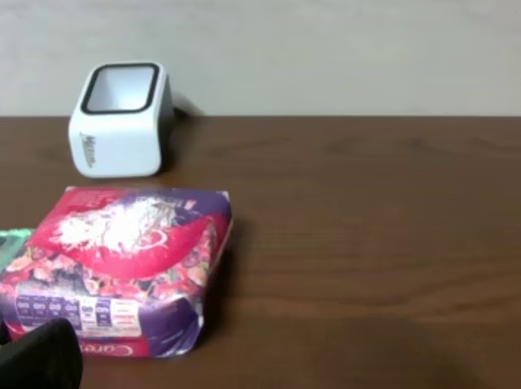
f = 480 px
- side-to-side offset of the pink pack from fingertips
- 120 mm left.
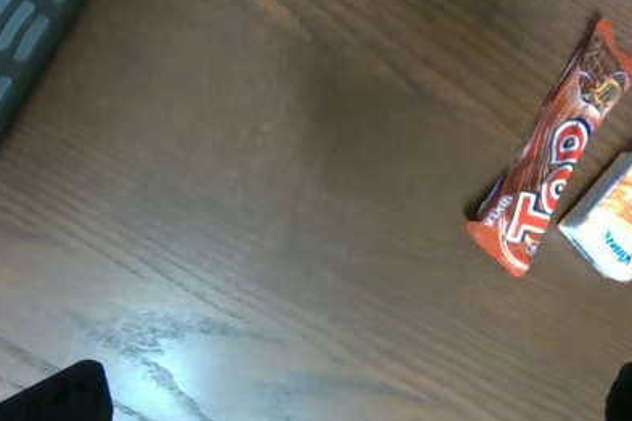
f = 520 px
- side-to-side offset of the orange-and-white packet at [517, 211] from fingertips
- 98 mm right.
